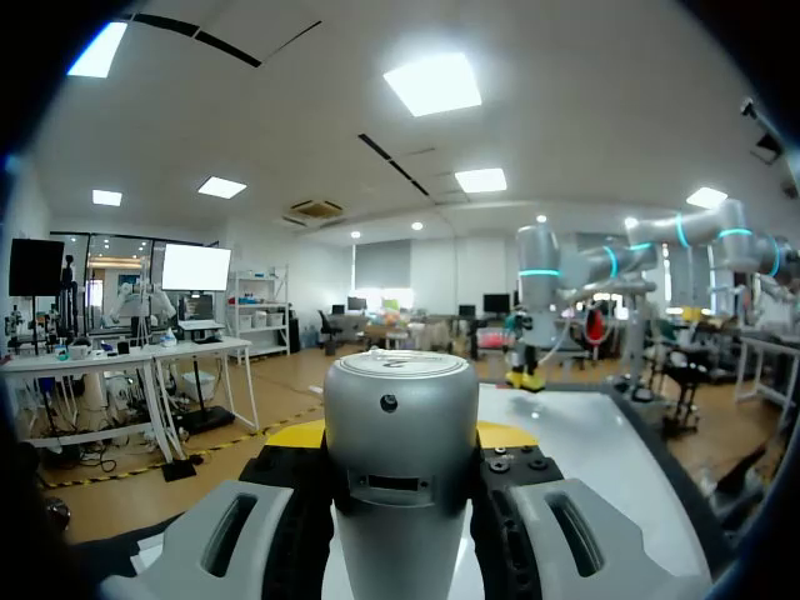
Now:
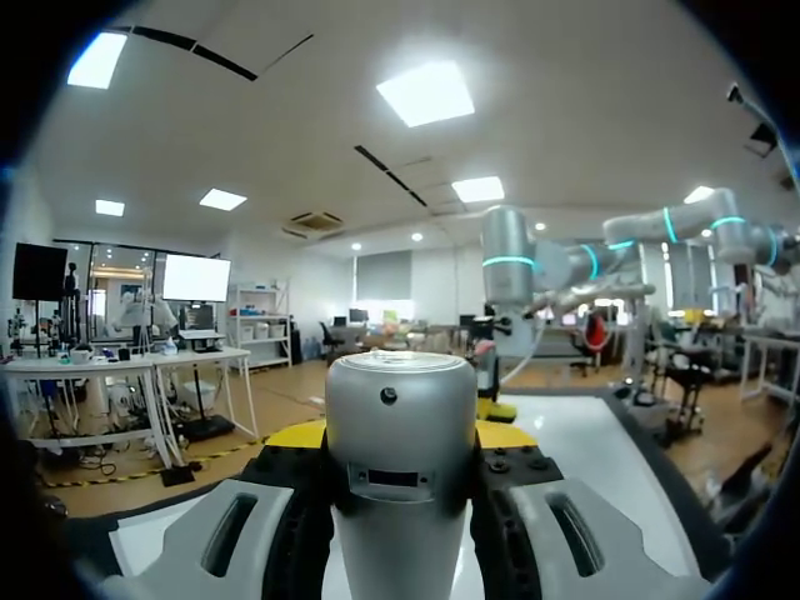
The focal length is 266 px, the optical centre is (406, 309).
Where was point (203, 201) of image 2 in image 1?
[201, 190]
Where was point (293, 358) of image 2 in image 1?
[291, 346]
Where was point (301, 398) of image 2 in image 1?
[300, 387]
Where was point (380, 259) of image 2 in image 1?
[380, 247]
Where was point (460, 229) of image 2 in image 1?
[462, 219]
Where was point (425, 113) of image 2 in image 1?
[431, 103]
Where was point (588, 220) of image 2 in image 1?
[590, 214]
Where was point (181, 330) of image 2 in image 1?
[181, 321]
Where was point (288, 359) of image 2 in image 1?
[286, 347]
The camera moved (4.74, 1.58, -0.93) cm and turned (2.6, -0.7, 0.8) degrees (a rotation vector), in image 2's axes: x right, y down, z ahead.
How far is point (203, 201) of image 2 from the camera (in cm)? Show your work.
Match in image 1: (201, 190)
Lens distortion: too large to triangulate
Estimated depth ≈ 265.1 cm
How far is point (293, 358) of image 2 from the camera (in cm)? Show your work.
Match in image 1: (291, 346)
Lens distortion: too large to triangulate
Estimated depth ≈ 485.4 cm
